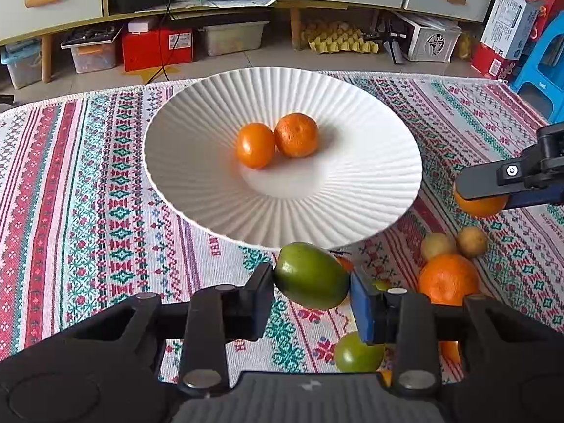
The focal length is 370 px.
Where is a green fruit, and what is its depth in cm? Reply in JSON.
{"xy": [309, 274], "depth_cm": 14.1}
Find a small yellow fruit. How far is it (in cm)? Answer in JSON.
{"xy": [436, 243], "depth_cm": 25.0}
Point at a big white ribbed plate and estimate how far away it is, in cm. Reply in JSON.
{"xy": [333, 197], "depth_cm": 26.5}
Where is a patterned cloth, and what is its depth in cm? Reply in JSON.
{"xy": [53, 226], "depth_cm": 22.3}
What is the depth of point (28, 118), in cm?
29.9
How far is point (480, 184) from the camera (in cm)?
16.9
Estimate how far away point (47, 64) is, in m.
0.856
